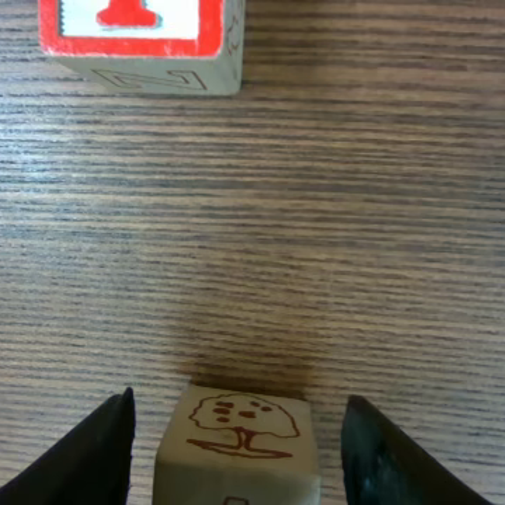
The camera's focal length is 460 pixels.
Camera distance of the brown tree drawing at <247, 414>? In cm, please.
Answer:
9.9 cm
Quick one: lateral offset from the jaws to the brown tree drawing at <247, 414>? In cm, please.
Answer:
0.2 cm to the right
